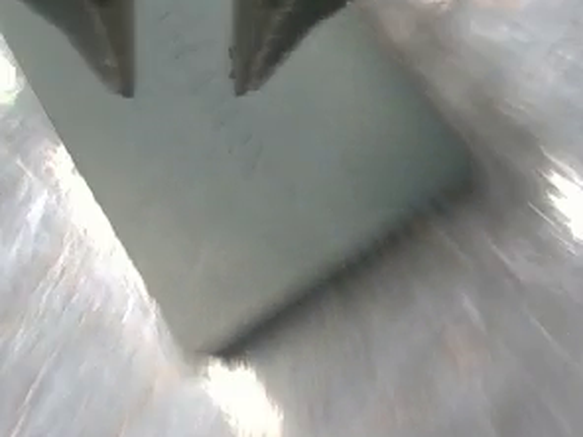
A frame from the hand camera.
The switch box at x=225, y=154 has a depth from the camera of 0.24 m.
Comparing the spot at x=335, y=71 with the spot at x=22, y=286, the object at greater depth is the spot at x=22, y=286.
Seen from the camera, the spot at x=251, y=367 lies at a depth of 0.25 m.
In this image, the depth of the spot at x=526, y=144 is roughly 0.24 m.
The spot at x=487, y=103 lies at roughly 0.25 m from the camera.
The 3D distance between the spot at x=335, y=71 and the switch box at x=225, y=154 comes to 0.04 m.
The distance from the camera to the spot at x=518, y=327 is 0.23 m.
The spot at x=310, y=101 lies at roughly 0.24 m from the camera.
